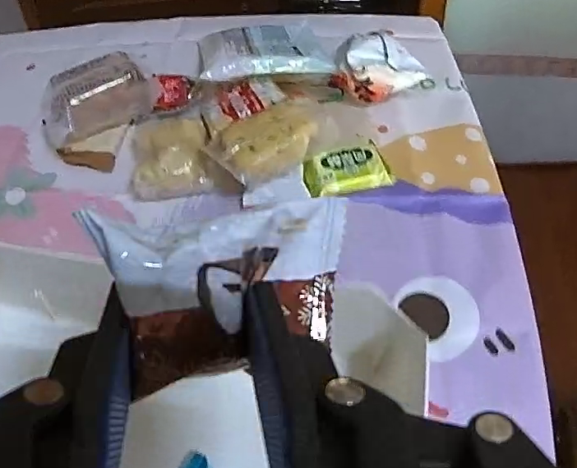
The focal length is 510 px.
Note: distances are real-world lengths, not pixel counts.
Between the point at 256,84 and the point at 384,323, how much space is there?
266mm

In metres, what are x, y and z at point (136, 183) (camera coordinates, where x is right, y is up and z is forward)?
(-0.125, 0.041, 0.402)

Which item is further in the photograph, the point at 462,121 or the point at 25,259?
the point at 462,121

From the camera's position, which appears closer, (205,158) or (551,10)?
(205,158)

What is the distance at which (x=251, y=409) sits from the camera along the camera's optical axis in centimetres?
30.8

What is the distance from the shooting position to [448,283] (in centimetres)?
36.3

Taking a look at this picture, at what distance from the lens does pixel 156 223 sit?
398 mm

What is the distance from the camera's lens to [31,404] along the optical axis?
7.3cm

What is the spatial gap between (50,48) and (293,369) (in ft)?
2.042

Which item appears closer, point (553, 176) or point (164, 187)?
point (164, 187)

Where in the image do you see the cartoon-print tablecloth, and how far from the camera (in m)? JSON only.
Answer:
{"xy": [426, 248], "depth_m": 0.382}

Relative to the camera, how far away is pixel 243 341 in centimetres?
11.5

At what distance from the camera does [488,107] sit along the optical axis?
1.160m

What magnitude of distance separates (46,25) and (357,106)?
62.72 inches

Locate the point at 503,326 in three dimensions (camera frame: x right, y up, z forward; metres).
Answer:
(0.158, -0.070, 0.340)

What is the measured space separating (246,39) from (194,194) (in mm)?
188

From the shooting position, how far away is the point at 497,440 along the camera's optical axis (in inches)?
2.93

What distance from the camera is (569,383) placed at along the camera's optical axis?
3.186 ft
